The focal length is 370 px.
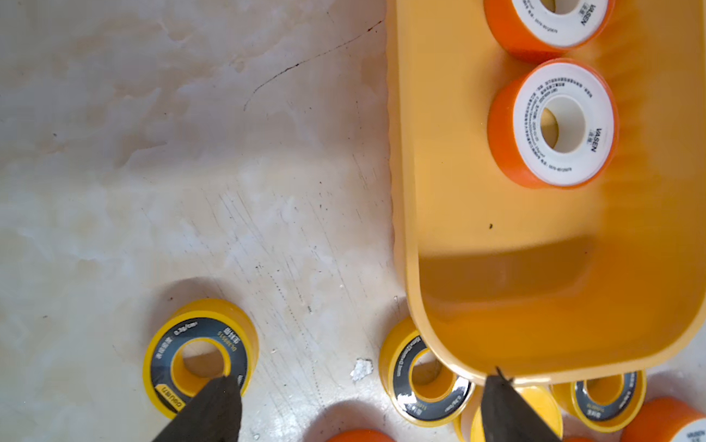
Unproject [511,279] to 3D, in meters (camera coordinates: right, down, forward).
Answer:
(0.099, 0.033, 0.232)

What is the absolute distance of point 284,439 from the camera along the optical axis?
0.216m

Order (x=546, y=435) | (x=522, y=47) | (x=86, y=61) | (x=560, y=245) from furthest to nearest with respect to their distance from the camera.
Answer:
(x=560, y=245) → (x=522, y=47) → (x=86, y=61) → (x=546, y=435)

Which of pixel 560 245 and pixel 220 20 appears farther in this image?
pixel 560 245

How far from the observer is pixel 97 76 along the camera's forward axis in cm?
18.7

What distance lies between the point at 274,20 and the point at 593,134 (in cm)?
19.5

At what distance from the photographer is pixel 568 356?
185 mm

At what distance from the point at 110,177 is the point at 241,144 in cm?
6.9

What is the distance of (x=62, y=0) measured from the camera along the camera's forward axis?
18.2 centimetres

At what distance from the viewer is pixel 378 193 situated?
0.216m

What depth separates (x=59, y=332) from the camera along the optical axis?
192 millimetres

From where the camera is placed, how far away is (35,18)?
18.0 centimetres

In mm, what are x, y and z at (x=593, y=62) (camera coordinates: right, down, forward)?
(155, -96, 230)

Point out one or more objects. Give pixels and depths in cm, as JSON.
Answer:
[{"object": "black-faced spool", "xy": [196, 359], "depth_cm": 20.5}]

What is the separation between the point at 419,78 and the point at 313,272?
0.408 ft

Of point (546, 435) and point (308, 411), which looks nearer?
point (546, 435)

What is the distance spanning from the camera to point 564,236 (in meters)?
0.237

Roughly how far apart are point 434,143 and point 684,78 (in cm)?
13.3
